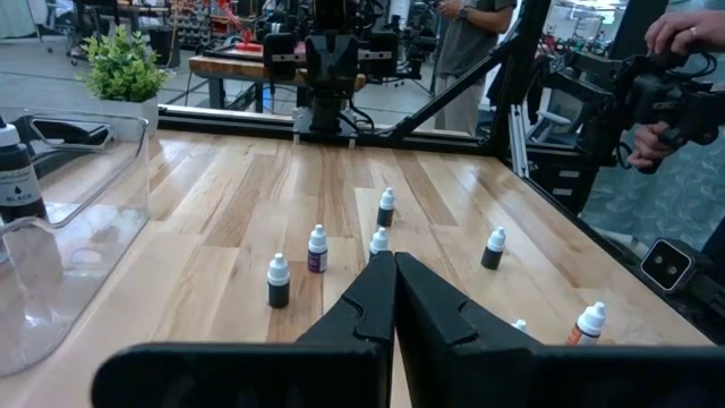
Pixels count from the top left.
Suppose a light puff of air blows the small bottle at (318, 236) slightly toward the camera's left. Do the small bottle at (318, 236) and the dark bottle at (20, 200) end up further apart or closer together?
Closer together.

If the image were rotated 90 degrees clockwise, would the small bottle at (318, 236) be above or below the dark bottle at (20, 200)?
Below.

